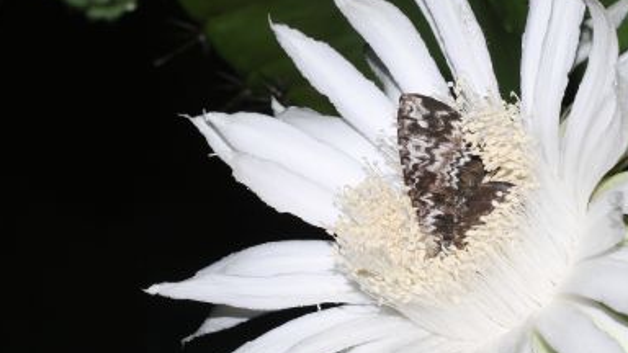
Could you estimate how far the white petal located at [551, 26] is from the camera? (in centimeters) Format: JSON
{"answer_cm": 38.0}
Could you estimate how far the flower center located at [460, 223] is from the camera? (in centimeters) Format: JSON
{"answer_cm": 38.6}
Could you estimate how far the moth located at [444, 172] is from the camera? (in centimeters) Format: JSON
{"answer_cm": 38.1}
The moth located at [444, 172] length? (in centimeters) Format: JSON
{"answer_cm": 2.8}
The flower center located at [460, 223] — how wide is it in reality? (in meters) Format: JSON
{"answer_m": 0.041}
